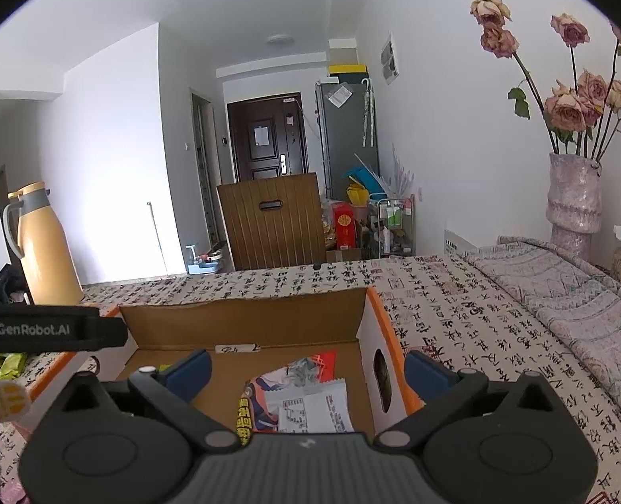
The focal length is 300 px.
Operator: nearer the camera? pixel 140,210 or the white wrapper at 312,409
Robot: Going with the white wrapper at 312,409.
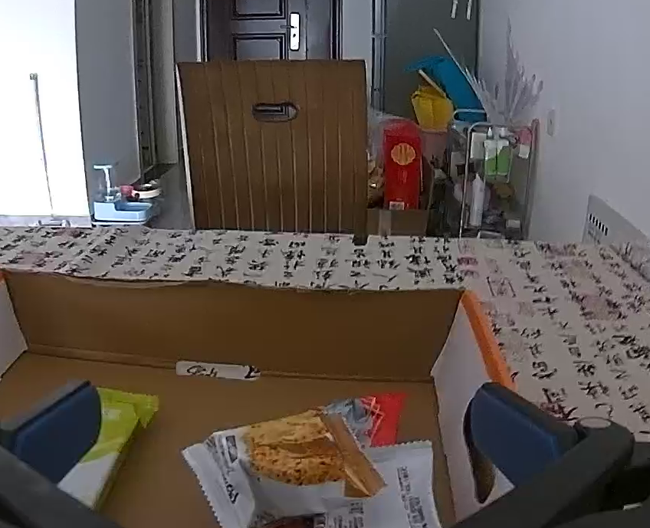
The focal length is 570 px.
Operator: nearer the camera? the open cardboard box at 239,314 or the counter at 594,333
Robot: Going with the open cardboard box.
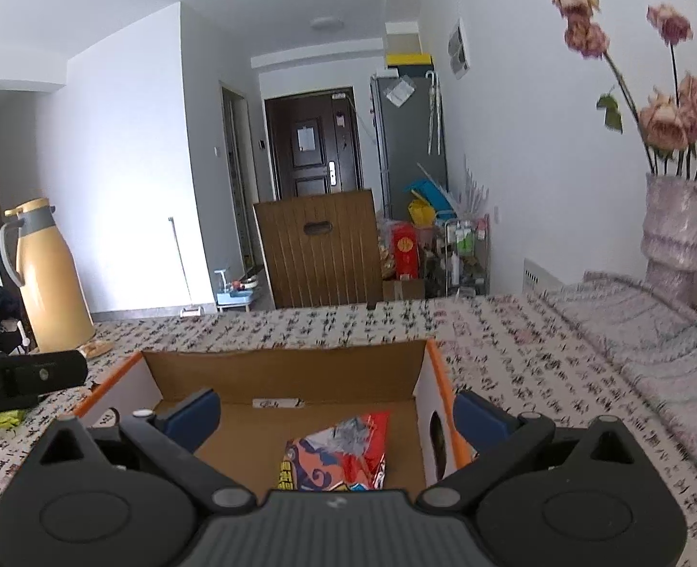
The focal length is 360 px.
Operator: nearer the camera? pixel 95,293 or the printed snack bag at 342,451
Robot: Going with the printed snack bag at 342,451.
